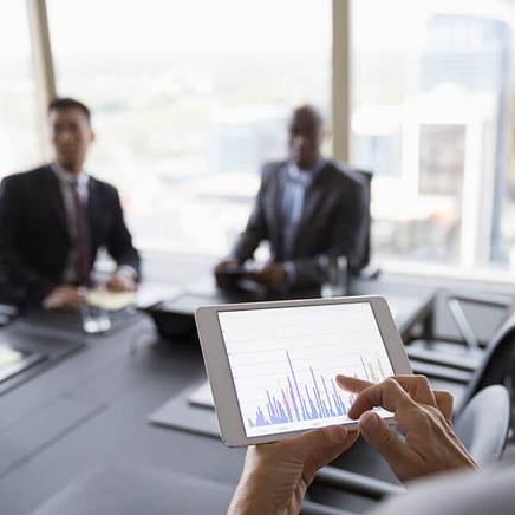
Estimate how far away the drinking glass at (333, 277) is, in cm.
244.1
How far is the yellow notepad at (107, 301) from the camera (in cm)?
237.9
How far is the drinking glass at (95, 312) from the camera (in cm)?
221.9
